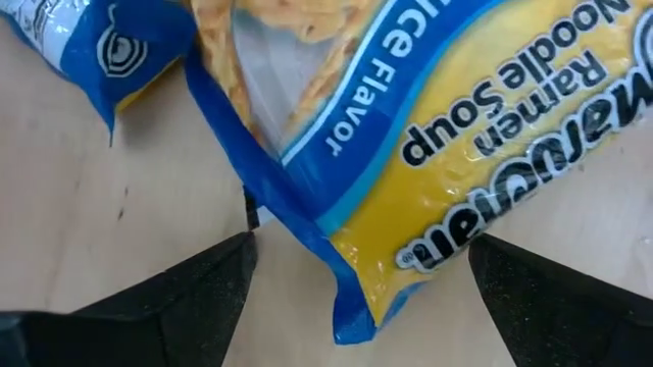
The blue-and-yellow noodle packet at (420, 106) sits 2.0 inches from the gripper's fingertips.
